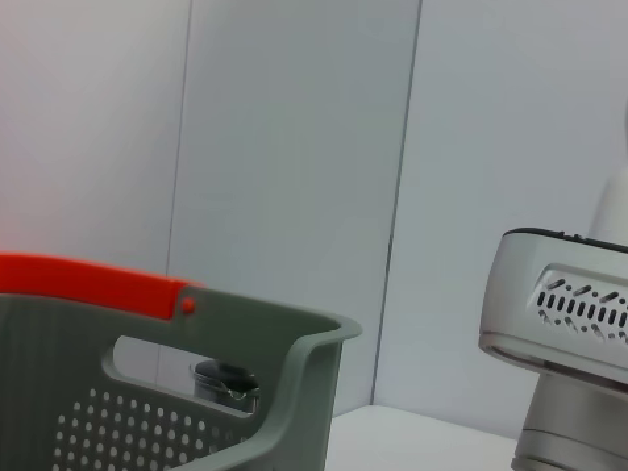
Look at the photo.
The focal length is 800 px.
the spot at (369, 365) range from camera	37 in.
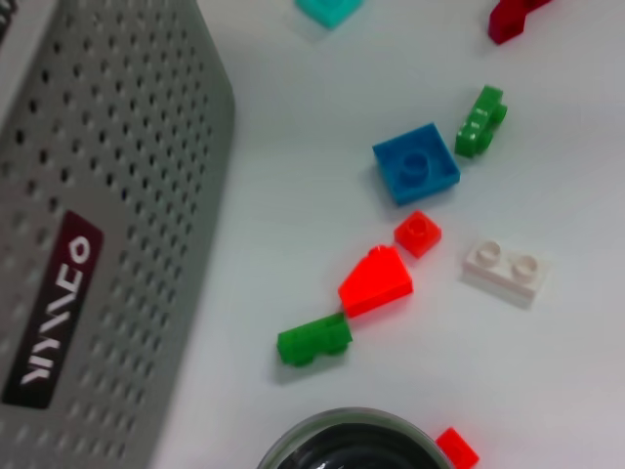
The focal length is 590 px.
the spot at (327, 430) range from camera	8 in.
